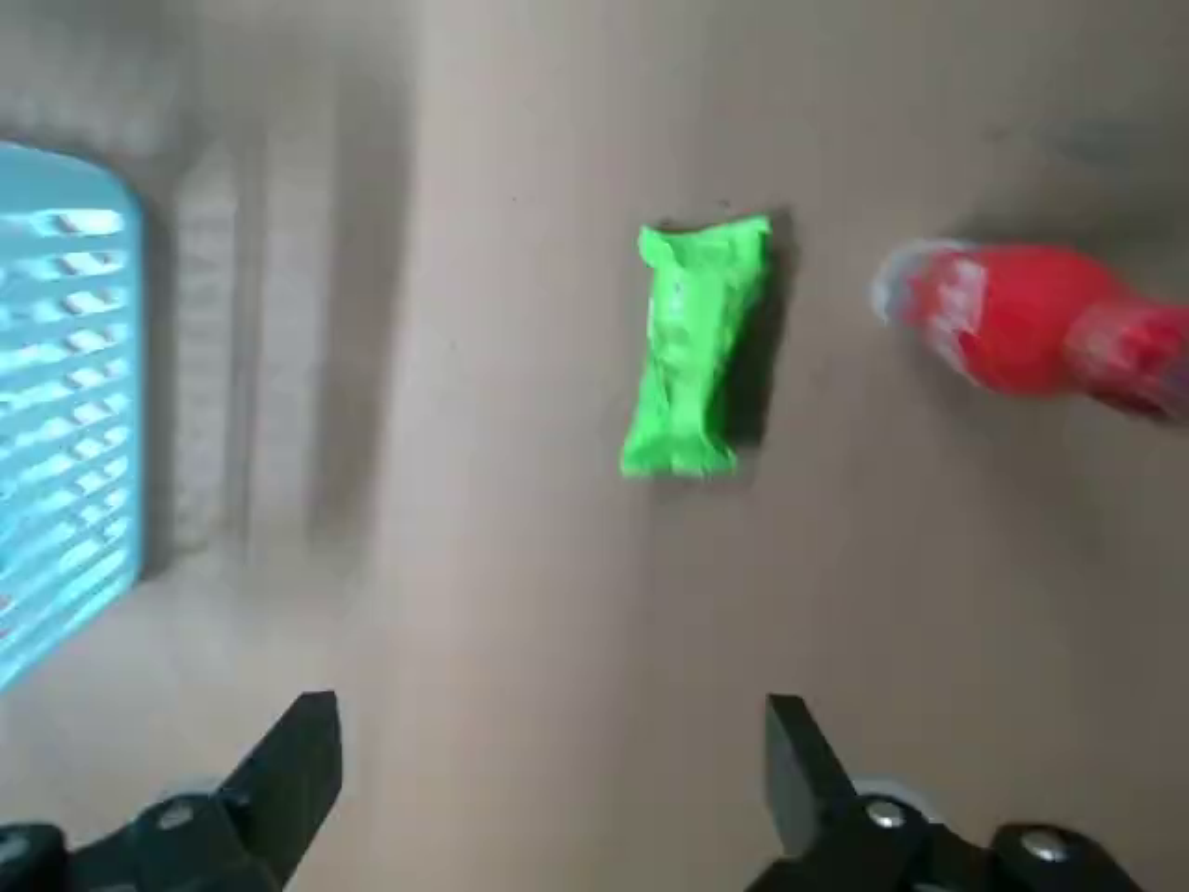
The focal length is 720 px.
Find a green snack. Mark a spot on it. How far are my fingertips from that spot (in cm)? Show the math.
Where the fingertips would meet: at (557, 701), depth ~ 15.6 cm
Green snack: at (695, 348), depth ~ 32.4 cm
Ahead = object depth - fingertip depth = 32.4 - 15.6 = 16.8 cm
Right of the fingertips ~ 5.3 cm
Down from the fingertips ~ -10.0 cm
Total distance = sqrt(ahead**2 + right**2 + down**2) = sqrt(16.8**2 + 5.3**2 + (-10.0)**2) = 20.3 cm
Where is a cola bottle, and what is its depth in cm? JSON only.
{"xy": [1041, 344], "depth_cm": 22.1}
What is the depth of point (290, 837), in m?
0.118
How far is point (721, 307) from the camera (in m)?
0.318
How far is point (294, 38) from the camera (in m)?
0.322
